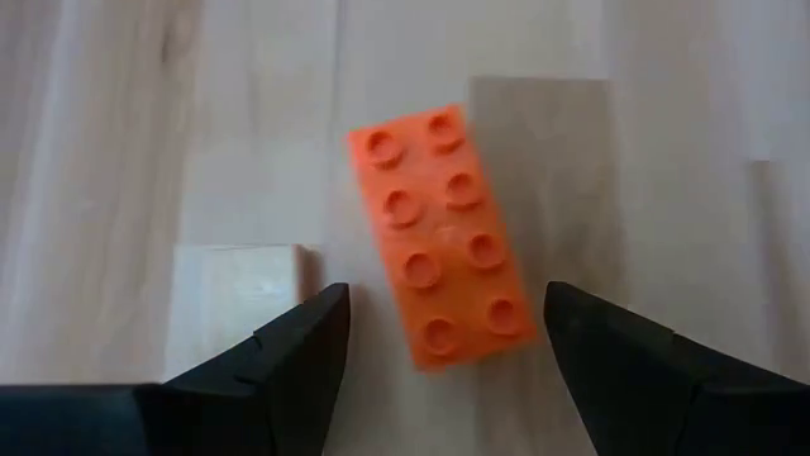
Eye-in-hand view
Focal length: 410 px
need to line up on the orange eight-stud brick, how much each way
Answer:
0.2 cm to the left, 2.0 cm up.
